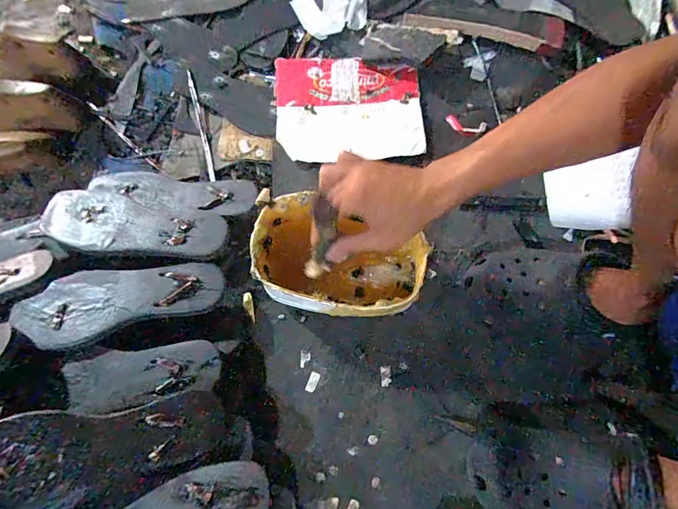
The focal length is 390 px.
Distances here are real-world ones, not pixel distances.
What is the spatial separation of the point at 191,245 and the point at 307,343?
18.9 centimetres

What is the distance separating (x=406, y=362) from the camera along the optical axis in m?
0.49

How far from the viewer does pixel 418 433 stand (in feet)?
1.49

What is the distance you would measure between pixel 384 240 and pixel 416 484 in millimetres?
273

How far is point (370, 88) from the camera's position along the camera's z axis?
62.2 cm

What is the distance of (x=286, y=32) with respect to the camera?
665 mm

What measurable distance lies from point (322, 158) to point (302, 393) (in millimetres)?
329

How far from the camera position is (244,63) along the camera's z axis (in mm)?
649

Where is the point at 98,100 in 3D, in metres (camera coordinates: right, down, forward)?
(-0.381, -0.244, 0.614)

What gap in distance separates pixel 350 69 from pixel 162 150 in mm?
323

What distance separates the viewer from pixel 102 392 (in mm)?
406

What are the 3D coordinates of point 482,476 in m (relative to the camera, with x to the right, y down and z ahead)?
(0.155, 0.239, 0.421)

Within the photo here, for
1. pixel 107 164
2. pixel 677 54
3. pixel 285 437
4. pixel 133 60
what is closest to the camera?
pixel 677 54

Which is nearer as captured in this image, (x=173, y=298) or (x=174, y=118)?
(x=173, y=298)

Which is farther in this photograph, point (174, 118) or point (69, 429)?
point (174, 118)

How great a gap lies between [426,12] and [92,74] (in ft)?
1.80

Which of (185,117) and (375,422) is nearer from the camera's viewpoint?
(375,422)

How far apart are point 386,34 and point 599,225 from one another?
1.413 ft

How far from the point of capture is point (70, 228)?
479mm

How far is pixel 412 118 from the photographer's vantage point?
1.944ft

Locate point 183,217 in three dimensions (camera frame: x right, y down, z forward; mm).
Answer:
(-201, -48, 503)

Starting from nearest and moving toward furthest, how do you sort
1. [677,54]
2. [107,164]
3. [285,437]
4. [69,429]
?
1. [677,54]
2. [69,429]
3. [285,437]
4. [107,164]

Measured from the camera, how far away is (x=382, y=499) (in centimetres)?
42.9
